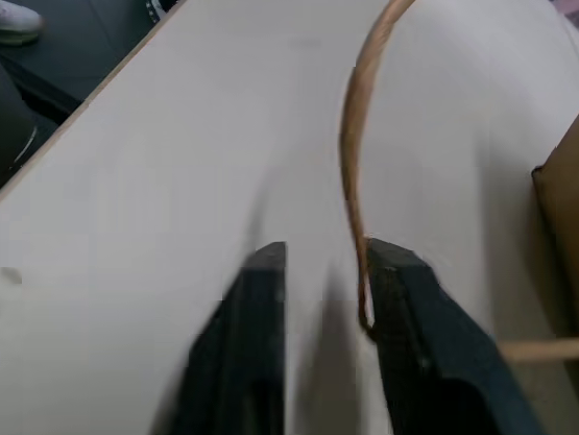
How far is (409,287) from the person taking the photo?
2.87 inches

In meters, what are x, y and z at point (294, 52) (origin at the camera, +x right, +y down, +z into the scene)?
(0.002, -0.065, 0.162)

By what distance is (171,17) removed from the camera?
0.459ft

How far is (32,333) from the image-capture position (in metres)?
0.079

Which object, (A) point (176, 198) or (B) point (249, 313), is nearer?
(B) point (249, 313)

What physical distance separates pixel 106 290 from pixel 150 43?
8.2cm

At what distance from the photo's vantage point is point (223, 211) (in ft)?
0.375

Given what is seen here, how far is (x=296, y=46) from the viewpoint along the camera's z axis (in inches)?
6.49

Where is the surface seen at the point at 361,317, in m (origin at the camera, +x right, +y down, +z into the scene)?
(0.020, 0.028, 0.116)

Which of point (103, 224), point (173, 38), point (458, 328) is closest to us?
point (458, 328)

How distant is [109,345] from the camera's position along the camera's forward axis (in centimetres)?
8.5

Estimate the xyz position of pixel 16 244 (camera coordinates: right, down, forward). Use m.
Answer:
(-0.057, 0.006, 0.084)

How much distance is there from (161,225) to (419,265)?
6.2cm

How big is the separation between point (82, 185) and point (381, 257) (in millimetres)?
71

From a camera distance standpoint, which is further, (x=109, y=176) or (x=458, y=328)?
(x=109, y=176)

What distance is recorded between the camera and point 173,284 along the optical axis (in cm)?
9.7

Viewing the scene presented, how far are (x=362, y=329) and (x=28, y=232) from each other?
8.6cm

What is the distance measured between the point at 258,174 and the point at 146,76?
44 millimetres

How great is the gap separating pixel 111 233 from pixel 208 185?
3.1 cm

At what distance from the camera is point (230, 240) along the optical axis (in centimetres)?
11.1

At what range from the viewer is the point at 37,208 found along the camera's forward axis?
0.292 feet

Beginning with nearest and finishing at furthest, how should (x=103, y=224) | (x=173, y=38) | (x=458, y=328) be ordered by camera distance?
(x=458, y=328)
(x=103, y=224)
(x=173, y=38)

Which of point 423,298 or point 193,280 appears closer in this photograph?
point 423,298
